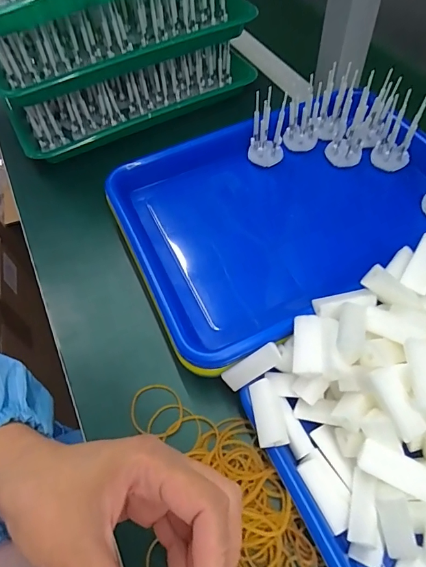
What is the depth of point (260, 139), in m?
0.409
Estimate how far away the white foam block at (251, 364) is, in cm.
29.5
